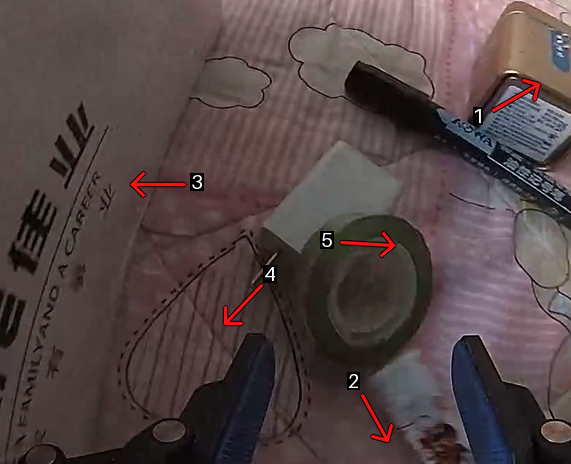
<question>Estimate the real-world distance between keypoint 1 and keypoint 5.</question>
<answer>Just about 0.084m.</answer>
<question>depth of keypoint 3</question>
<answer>The depth is 0.131m.</answer>
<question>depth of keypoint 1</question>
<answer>Depth: 0.140m.</answer>
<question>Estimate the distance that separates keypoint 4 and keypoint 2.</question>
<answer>About 0.066m apart.</answer>
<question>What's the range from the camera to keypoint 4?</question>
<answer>Keypoint 4 sits about 0.145m away.</answer>
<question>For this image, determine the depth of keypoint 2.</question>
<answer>About 0.135m.</answer>
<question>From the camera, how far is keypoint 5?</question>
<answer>Depth: 0.134m.</answer>
